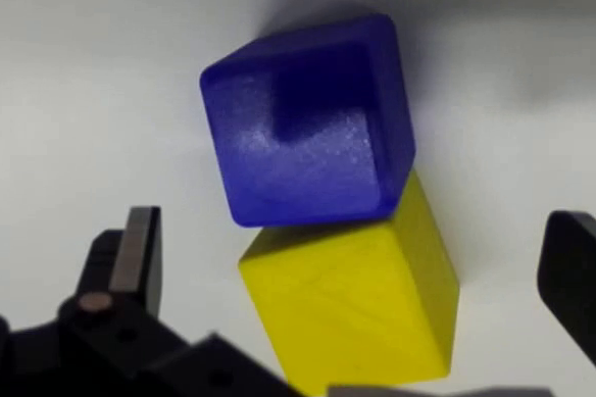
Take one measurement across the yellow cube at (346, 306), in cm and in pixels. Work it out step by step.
Physical size ≈ 6.5 cm
Edge pixels: (269, 338), (452, 263)
Size in pixels = sqrt((452 - 269)^2 + (338 - 263)^2) = 198 px
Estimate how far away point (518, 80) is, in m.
0.212
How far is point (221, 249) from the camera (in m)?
0.271
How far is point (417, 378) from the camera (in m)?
0.201
